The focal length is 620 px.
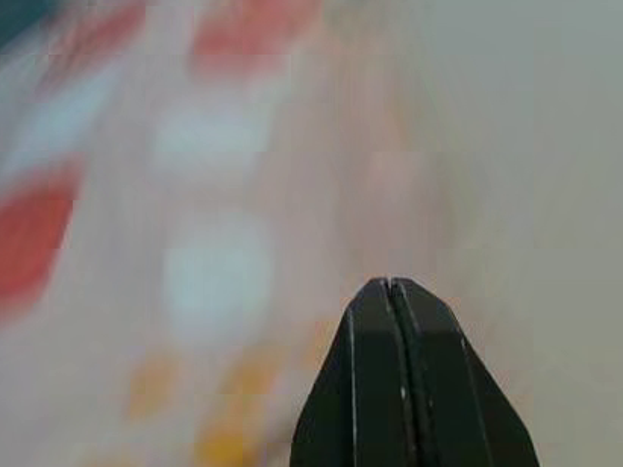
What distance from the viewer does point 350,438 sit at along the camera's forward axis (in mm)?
74

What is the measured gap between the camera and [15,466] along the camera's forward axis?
14.9 cm

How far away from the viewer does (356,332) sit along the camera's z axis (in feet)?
0.287

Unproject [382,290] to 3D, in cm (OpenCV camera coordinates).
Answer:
(1.1, 0.9, 10.0)

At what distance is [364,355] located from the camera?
0.083 meters

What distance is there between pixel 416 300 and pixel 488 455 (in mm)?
28

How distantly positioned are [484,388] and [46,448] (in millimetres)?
114

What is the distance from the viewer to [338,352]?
0.296 ft

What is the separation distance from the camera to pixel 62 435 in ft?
0.498

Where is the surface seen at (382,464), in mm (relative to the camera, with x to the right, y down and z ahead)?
(8, 26, 69)

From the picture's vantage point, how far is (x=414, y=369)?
8.0cm

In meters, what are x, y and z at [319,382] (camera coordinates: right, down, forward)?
(0.001, 0.021, 0.086)

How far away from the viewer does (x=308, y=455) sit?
2.94 inches

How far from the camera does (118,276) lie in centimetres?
19.9
